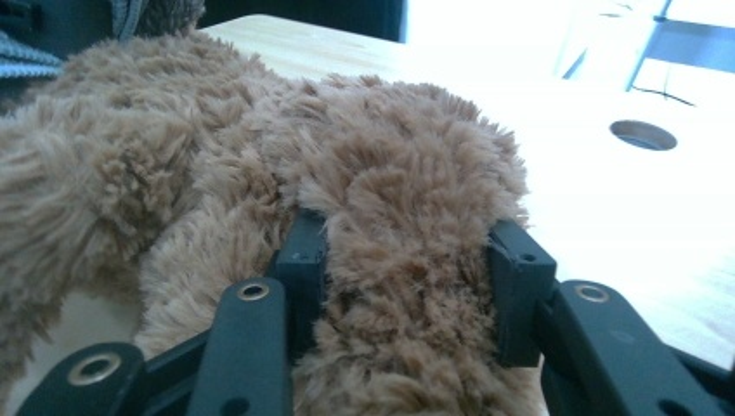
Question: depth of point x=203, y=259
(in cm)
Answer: 8.8 cm

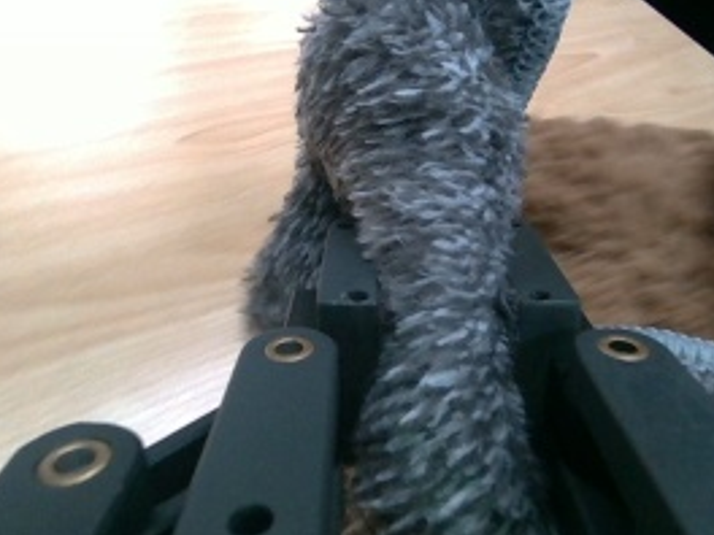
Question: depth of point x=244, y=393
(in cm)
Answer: 6.9 cm

